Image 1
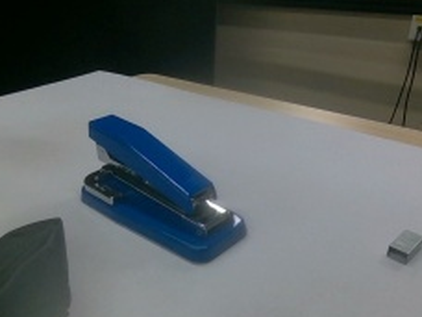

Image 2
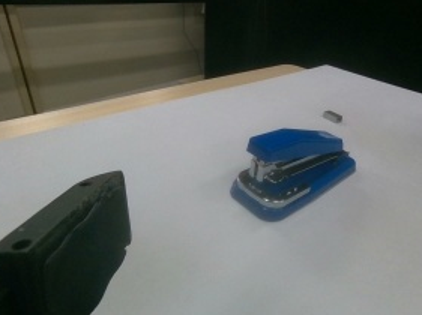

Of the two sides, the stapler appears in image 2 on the right.
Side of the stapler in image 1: left.
